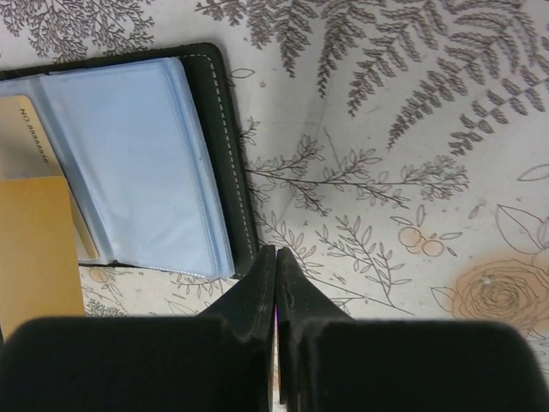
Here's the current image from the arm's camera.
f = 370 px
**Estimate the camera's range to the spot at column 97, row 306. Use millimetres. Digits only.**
234

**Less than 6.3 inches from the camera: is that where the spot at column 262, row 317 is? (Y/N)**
Y

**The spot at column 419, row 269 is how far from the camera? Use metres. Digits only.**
0.157

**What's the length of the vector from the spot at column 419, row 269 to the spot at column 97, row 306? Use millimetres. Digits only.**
194

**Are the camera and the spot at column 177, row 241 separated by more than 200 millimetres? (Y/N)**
N

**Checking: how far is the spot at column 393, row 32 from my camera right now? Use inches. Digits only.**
4.6

